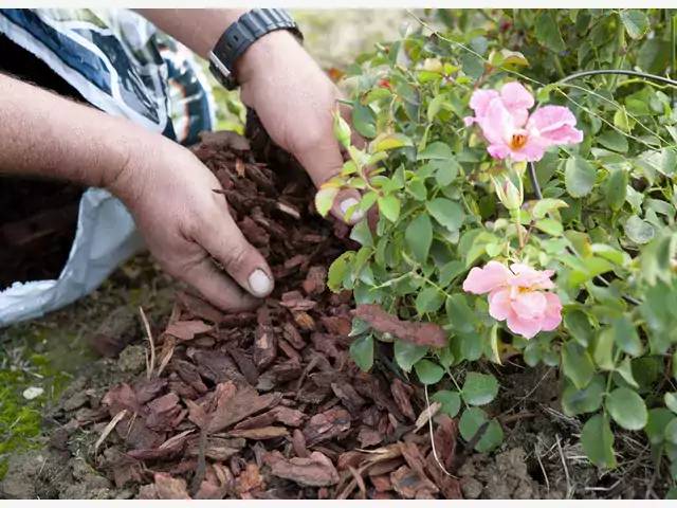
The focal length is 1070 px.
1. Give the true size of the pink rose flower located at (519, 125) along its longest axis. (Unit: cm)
Roughly 7.0 cm
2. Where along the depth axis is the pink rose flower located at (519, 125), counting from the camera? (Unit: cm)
Roughly 65.2 cm
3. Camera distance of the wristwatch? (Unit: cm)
Roughly 89.0 cm
